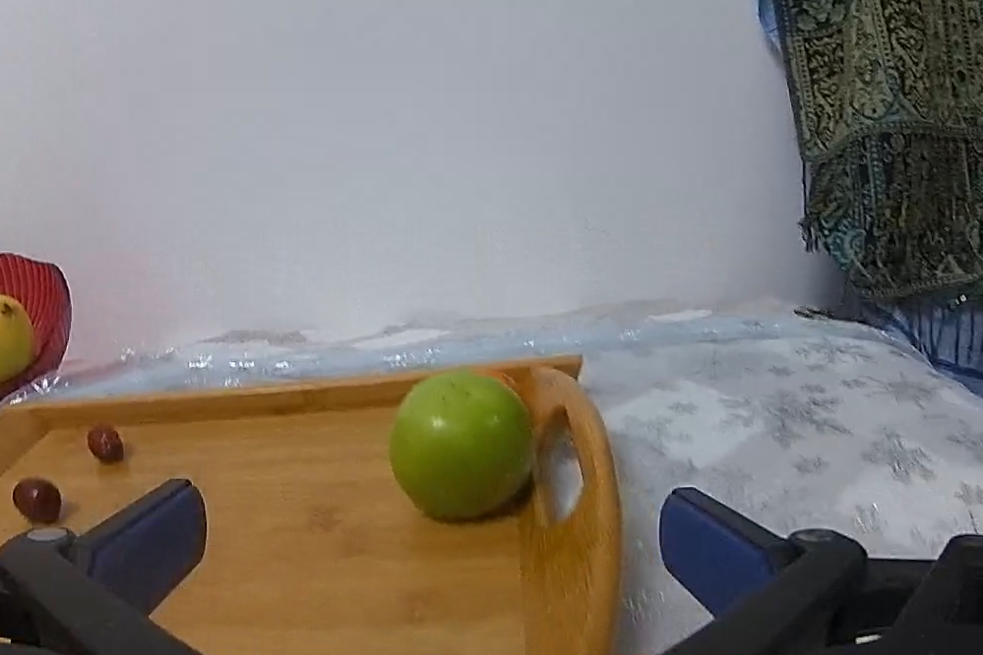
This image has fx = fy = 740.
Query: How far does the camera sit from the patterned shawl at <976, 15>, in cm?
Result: 51.8 cm
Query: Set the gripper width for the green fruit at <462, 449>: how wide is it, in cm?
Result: 5.6 cm
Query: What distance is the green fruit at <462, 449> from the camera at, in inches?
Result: 10.7 in
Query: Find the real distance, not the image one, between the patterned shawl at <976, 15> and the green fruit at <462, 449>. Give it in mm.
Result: 657 mm
